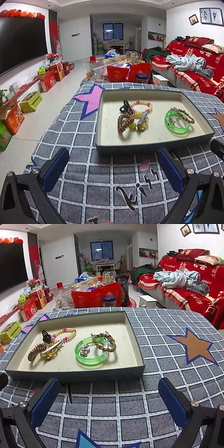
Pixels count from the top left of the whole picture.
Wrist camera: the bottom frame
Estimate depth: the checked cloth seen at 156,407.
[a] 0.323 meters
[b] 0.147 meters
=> [b]
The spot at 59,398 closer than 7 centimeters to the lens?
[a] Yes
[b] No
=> [b]
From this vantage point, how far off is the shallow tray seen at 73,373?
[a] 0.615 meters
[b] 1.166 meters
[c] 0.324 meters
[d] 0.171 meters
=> [d]
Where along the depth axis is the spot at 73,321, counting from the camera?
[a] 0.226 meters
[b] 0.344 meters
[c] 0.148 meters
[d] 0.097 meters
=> [b]
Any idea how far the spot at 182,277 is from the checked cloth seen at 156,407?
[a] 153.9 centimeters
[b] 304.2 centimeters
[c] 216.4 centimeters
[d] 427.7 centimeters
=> [a]
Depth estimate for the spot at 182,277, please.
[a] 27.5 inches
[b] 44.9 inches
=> [b]
